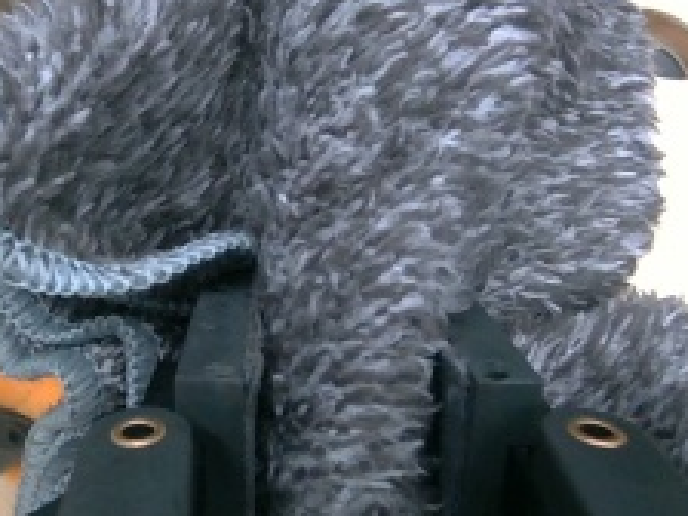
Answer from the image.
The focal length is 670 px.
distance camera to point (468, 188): 0.09 m.
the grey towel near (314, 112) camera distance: 0.08 m.
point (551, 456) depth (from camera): 0.07 m.
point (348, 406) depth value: 0.08 m.
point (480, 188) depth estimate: 0.09 m.
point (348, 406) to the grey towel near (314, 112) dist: 0.04 m.
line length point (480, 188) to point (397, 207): 0.01 m.
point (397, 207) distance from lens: 0.08 m.
